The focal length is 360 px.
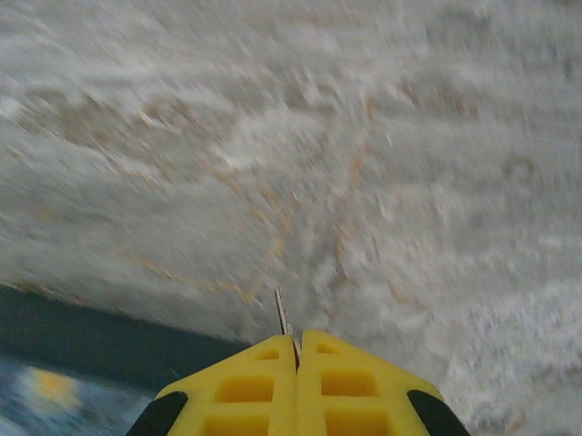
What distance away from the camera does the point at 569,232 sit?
0.16m

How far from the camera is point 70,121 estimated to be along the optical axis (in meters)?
0.19

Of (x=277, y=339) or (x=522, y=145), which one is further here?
(x=522, y=145)

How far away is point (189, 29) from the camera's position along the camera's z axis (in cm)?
19.1

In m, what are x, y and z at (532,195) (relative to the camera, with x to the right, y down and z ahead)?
(0.112, -0.011, 0.164)

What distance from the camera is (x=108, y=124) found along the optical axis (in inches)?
7.40

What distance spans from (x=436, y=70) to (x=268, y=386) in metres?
0.17

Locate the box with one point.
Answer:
(73, 341)

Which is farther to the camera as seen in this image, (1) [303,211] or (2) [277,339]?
(1) [303,211]

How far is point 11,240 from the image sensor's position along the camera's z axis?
0.605ft

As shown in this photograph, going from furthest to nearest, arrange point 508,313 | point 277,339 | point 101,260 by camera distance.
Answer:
point 101,260
point 508,313
point 277,339

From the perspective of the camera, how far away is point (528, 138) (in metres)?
0.17

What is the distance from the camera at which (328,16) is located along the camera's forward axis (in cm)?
18.5

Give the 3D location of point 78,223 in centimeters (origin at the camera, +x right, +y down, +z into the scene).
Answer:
(-11.0, 0.3, 18.2)

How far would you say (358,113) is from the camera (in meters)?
0.18

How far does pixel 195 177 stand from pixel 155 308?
0.07 metres

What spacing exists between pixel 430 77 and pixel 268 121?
83 millimetres

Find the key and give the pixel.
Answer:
[282, 319]
